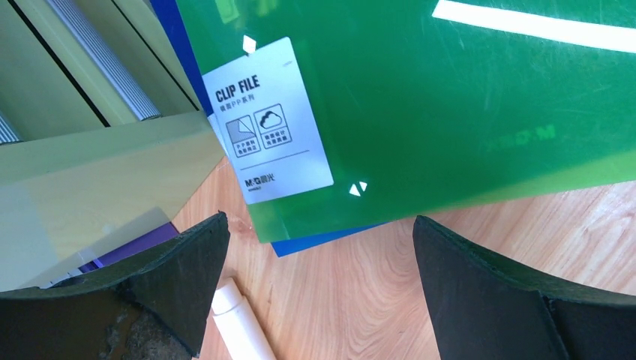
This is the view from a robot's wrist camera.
Measure the straight-line distance from pixel (67, 77) to the white tube seen at (240, 326). Tell me briefly.
=> My estimate is 21.6 centimetres.
i need the depth for the white tube seen at (240, 326)
Tell me briefly.
=> Its depth is about 27.4 centimetres.
Depth comparison between pixel (268, 122) and pixel (370, 46): which is farther? Tell me briefly.
=> Pixel (268, 122) is further away.
How far does the camera sit from pixel (555, 73)? Tell me briefly.
=> Maybe 12.0 centimetres.
I need the depth offset of pixel (85, 107) relative to pixel (466, 325), please. Tell me briefly.
=> About 6.0 centimetres.
Distance, pixel (85, 107) to pixel (466, 325)? Tell me briefly.
=> It's about 18.7 centimetres.
